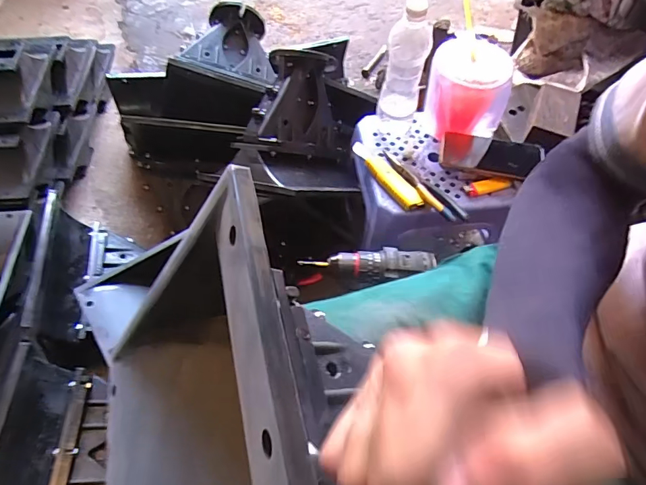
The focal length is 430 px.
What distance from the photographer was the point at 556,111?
88.4cm

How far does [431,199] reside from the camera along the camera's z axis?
2.077 ft

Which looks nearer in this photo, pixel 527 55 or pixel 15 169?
pixel 15 169

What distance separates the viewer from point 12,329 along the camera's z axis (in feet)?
2.231

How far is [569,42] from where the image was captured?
3.334 ft

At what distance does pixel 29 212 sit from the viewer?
30.57 inches

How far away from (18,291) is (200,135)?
16.22 inches

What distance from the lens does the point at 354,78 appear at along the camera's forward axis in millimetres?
1209

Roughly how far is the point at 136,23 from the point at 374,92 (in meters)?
0.821

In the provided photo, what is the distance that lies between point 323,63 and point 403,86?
14.9 centimetres

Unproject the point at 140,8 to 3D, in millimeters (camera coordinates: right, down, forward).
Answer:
(-611, -785, 1444)

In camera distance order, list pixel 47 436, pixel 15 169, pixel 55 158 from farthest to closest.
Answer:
pixel 55 158 > pixel 15 169 > pixel 47 436

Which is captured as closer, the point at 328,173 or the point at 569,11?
the point at 328,173

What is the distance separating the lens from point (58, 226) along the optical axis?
2.413 ft

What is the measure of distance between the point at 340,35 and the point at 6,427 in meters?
1.316

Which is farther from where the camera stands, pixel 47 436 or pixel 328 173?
pixel 328 173

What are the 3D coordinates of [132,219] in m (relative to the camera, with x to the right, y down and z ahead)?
(-0.414, -0.050, 0.941)

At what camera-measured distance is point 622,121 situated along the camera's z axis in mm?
268

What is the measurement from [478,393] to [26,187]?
87.8cm

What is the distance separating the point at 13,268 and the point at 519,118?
104.3 cm

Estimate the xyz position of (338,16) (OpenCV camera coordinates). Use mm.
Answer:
(52, -751, 1433)

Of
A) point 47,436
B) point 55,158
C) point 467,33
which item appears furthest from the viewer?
point 55,158

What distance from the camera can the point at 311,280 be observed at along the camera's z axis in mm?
858
